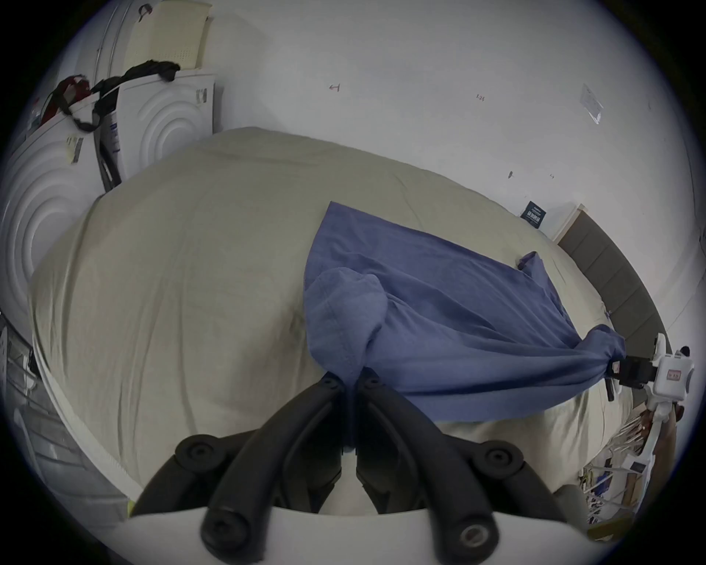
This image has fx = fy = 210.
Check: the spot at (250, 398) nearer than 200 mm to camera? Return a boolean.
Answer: True
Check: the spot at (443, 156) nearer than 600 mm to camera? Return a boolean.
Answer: False
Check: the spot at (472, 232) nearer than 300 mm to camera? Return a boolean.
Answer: False
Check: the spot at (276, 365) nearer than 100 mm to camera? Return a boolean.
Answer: False
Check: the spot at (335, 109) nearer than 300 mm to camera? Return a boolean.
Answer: False
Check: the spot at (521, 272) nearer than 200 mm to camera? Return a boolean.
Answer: False
